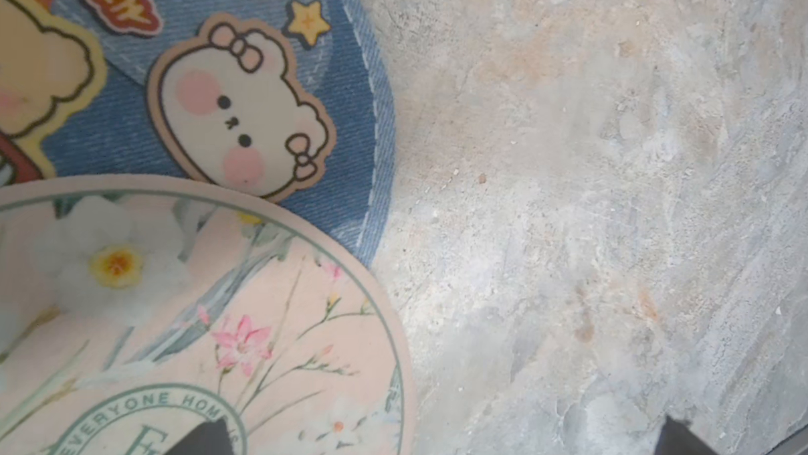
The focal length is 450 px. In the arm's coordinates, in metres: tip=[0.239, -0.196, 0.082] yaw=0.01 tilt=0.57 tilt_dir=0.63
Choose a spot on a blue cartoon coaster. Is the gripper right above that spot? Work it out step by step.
Blue cartoon coaster: pixel (89, 3)
Going straight down, the gripper lands at: (356, 298)
Gap right in the image ≈ -0.065 m
Gap up in the image ≈ 0.087 m
Image right, in the arm's axes = (cos(yaw), sin(yaw)) = (cos(0.01), sin(0.01)) = (1.000, 0.010)
Image up, in the arm's axes = (-sin(yaw), cos(yaw)) = (-0.010, 1.000)
Move = gap right × image right + gap up × image up = -0.065 × (1.000, 0.010) + 0.087 × (-0.010, 1.000) = (-0.066, 0.086) m
New position = tip + move = (0.239, -0.196) + (-0.066, 0.086) = (0.173, -0.110) m
Length of the move = √((-0.066)² + 0.086²) = 0.108 m
Lined up (within 0.02 m)? 0.108 ≥ 0.02, so no
